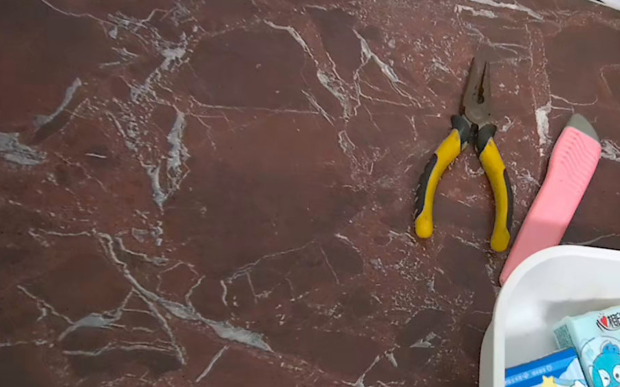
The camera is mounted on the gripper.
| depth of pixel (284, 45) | 14.8 in |
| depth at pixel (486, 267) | 11.2 in |
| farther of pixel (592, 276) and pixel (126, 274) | pixel (126, 274) |
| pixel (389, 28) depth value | 15.3 in |
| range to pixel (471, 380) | 9.9 in |
